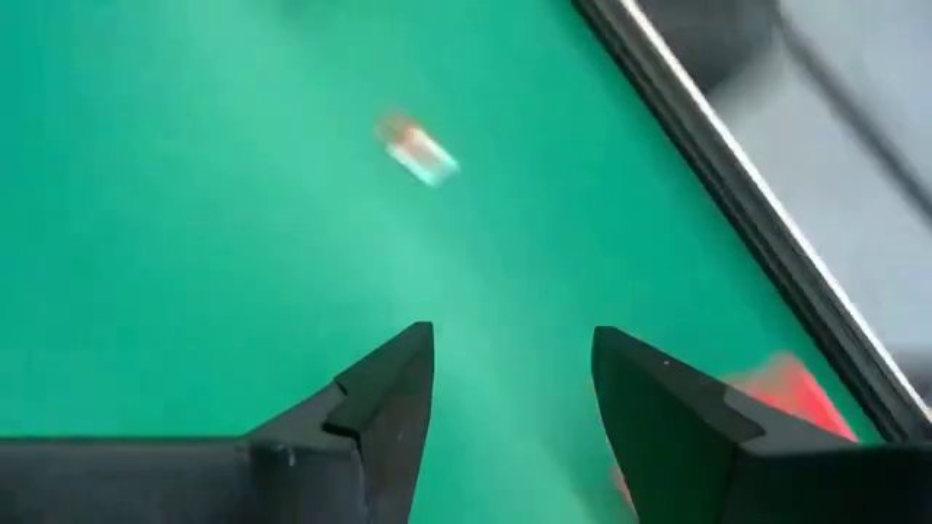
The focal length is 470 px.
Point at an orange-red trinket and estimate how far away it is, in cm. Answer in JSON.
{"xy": [415, 150], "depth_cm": 27.9}
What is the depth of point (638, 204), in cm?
29.6
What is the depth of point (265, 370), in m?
0.238
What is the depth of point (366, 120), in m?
0.279
